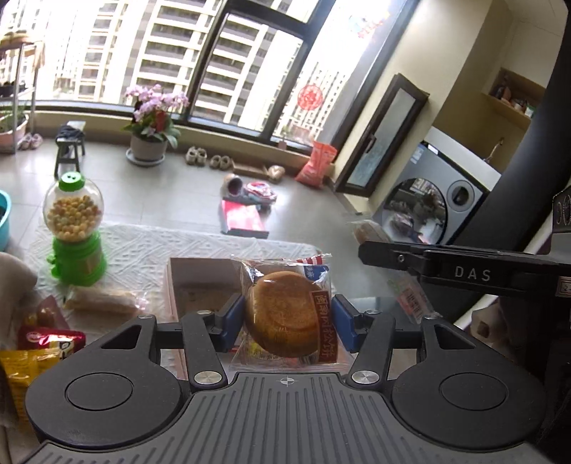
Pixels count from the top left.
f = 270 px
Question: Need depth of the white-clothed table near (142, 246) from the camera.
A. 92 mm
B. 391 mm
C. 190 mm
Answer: B.

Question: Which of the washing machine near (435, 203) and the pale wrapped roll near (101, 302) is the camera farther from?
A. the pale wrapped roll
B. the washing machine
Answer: B.

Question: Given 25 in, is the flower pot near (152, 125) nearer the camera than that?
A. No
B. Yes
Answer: A.

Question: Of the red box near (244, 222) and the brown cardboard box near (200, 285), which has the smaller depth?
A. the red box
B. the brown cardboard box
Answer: B.

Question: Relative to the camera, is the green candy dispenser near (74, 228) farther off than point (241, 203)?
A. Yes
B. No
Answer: B.

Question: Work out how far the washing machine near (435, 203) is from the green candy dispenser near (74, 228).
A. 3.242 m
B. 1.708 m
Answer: B.

